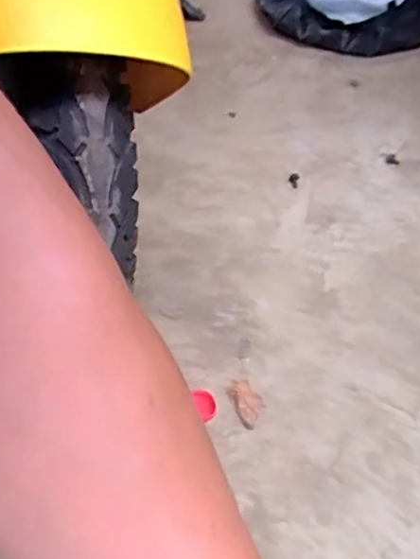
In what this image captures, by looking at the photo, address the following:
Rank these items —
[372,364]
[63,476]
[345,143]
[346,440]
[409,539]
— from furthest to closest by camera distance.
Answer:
1. [345,143]
2. [372,364]
3. [346,440]
4. [409,539]
5. [63,476]

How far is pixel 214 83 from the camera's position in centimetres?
92.9

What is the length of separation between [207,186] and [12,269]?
679mm

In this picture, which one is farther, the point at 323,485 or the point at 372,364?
the point at 372,364

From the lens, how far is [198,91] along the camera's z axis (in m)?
0.92

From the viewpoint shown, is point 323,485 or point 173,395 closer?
point 173,395

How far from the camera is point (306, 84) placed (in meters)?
0.94

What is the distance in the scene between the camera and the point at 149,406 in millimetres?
171

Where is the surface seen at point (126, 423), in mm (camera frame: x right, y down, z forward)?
(-24, 41, 166)

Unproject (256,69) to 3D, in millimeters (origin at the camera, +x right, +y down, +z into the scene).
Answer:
(75, -335, 969)

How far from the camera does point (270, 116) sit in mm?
898

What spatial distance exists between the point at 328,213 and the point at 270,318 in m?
0.18

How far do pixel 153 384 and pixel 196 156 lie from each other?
0.72 metres

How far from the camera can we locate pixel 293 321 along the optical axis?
670mm

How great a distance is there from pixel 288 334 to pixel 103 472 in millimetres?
513

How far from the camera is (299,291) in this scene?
69.3 cm

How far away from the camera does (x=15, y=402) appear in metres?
0.16

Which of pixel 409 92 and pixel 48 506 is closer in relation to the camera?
pixel 48 506

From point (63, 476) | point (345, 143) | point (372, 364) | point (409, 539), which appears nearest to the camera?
point (63, 476)

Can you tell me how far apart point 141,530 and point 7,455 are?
4.4 cm

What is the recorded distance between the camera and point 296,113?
0.90 metres

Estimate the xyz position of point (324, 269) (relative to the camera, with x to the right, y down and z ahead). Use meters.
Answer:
(0.140, -0.012, 0.720)

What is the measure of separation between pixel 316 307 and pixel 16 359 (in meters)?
0.55
